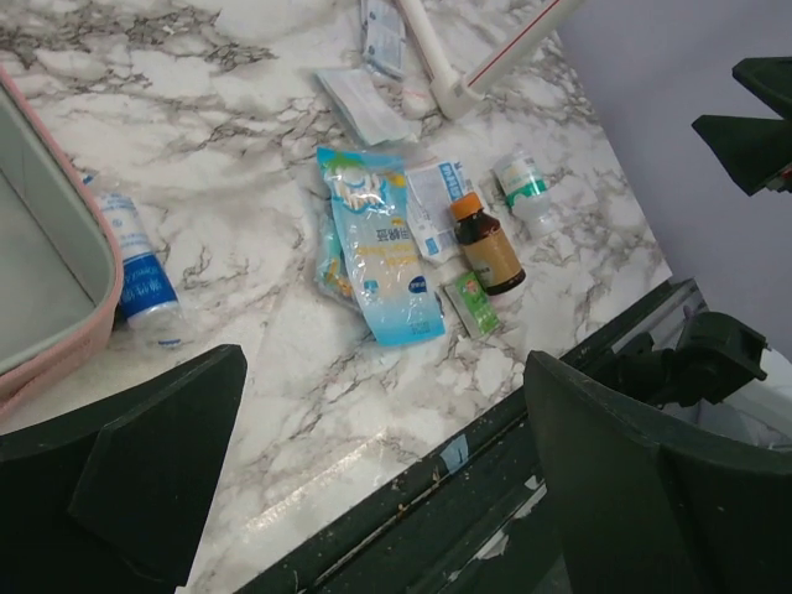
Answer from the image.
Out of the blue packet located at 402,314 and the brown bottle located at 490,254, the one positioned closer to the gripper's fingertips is the blue packet.
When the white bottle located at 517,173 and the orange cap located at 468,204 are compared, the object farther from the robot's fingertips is the white bottle.
